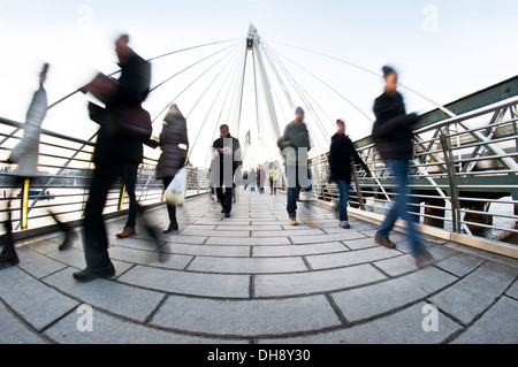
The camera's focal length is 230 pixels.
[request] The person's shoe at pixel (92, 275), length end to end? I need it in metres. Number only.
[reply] 0.31
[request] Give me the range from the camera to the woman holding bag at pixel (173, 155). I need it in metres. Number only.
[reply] 2.61
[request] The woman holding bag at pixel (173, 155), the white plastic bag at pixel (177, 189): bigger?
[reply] woman holding bag
